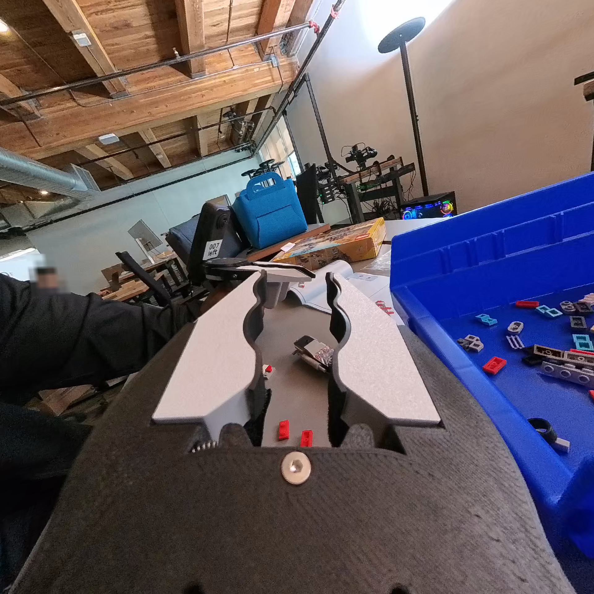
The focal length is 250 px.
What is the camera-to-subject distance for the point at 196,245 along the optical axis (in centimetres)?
36.3

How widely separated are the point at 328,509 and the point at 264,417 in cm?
20.3

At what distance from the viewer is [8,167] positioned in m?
3.127

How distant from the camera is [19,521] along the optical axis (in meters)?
0.215

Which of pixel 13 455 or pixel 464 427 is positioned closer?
pixel 464 427

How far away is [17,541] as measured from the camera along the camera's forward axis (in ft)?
0.668

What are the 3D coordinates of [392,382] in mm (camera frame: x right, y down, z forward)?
(28, 25, 73)

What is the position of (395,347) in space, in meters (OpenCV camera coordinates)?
(0.034, 0.017, 0.086)

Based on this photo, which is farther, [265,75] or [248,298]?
[265,75]

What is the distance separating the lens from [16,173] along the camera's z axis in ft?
10.999

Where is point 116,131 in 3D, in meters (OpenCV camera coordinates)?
(-2.713, -2.485, 3.745)

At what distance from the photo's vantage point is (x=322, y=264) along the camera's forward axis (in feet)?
1.918

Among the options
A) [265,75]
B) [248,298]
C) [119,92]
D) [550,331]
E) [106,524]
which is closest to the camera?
[106,524]

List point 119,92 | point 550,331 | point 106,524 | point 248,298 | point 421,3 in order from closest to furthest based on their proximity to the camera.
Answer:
point 106,524 < point 248,298 < point 550,331 < point 421,3 < point 119,92

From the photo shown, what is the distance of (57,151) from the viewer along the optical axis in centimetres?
366.6

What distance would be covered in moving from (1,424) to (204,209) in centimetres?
30.0

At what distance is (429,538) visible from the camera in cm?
4.2

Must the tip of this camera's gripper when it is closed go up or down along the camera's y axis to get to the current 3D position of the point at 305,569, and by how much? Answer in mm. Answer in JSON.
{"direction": "down", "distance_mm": 57}

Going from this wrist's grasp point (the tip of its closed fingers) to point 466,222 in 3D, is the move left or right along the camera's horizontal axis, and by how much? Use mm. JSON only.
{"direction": "right", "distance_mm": 159}

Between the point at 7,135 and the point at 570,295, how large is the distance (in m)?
5.576

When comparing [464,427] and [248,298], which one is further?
[248,298]

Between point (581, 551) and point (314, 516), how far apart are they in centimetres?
14.4

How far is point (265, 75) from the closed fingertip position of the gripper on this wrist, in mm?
5543

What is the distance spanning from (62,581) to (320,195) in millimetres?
3024

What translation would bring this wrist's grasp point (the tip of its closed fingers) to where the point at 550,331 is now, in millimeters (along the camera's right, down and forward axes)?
(210, 43, 52)

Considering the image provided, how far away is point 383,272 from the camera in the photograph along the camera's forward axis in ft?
1.433

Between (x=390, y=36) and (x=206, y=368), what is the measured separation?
3213 millimetres
